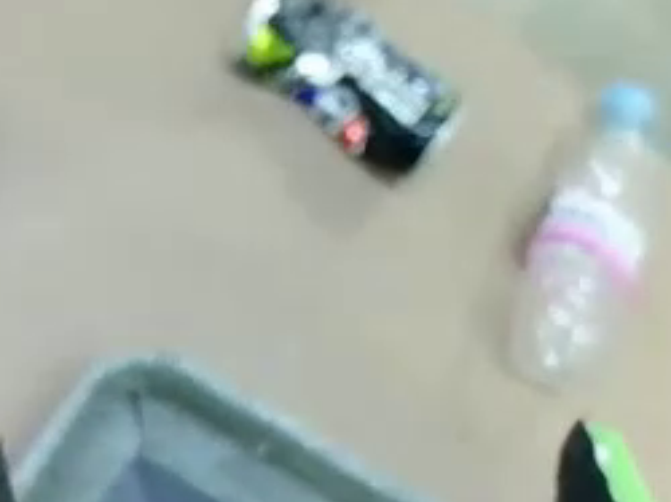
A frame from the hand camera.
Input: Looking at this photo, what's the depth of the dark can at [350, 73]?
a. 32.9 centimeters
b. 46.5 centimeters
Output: b. 46.5 centimeters
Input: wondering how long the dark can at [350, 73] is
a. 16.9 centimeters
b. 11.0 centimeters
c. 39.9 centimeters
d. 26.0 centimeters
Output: b. 11.0 centimeters
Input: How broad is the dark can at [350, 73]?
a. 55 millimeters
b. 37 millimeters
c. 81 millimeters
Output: a. 55 millimeters
